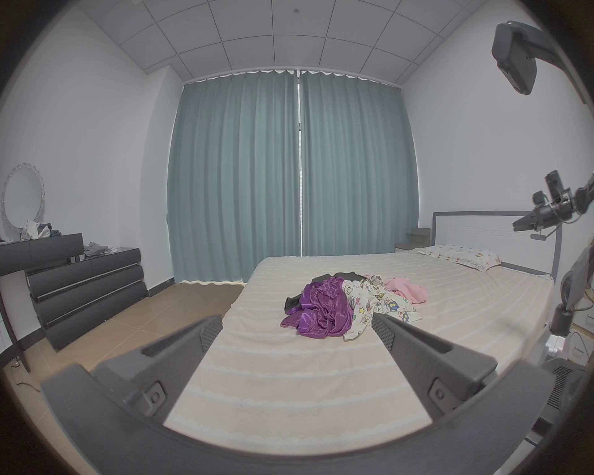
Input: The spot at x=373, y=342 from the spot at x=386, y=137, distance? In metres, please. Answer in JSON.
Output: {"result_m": 2.34}
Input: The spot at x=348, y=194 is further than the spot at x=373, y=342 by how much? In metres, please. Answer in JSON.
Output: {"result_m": 1.43}
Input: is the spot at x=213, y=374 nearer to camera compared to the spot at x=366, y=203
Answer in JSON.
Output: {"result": true}
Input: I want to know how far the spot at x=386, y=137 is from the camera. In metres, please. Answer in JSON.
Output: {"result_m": 1.74}
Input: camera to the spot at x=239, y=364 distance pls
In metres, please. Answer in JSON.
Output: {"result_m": 0.31}
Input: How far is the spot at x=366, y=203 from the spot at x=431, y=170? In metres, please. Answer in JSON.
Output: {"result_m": 0.99}
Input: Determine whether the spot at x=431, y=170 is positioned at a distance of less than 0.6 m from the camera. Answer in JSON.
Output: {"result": false}
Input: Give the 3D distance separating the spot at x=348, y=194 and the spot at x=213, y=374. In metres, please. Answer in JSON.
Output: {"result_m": 1.92}
